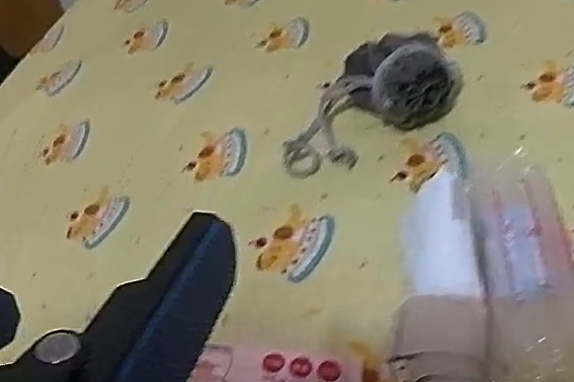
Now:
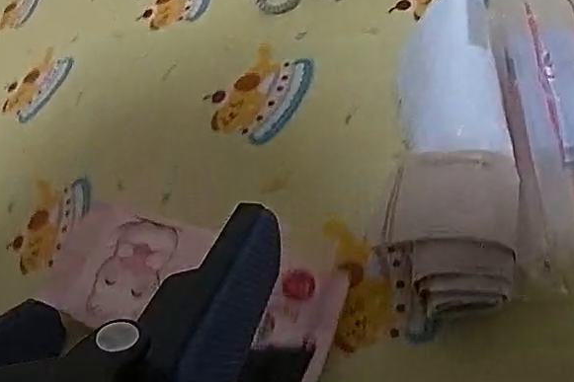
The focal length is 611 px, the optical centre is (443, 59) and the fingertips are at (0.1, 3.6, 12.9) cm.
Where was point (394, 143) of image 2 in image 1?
[399, 286]
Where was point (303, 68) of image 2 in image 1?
[326, 223]
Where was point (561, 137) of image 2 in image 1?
[515, 284]
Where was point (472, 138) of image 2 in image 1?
[454, 285]
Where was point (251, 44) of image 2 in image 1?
[284, 201]
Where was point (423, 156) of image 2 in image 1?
[420, 297]
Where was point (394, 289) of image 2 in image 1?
out of view
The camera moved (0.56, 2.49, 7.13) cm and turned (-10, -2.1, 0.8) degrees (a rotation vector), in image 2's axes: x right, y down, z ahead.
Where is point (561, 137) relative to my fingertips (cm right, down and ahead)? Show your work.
Same point in image 1: (515, 284)
Lens distortion: too large to triangulate
Estimated depth ≈ 15.1 cm
Right of the camera = (x − centre x) × depth / focal length = (561 − 443) × 15.1 / 611 = 2.9 cm
Down from the camera = (y − centre y) × depth / focal length = (137 − 59) × 15.1 / 611 = 1.9 cm
From the fingertips = (right, down, depth) − fingertips = (2.9, 1.9, 15.1) − (0.1, 3.6, 12.9) = (2.8, -1.7, 2.2) cm
Would closing now pinch that exact spot? no
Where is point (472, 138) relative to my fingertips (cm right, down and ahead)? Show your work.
Same point in image 1: (454, 285)
Lens distortion: too large to triangulate
Estimated depth ≈ 14.9 cm
Right of the camera = (x − centre x) × depth / focal length = (472 − 443) × 14.9 / 611 = 0.7 cm
Down from the camera = (y − centre y) × depth / focal length = (138 − 59) × 14.9 / 611 = 1.9 cm
From the fingertips = (right, down, depth) − fingertips = (0.7, 1.9, 14.9) − (0.1, 3.6, 12.9) = (0.6, -1.7, 2.0) cm
Would closing now pinch that exact spot? no
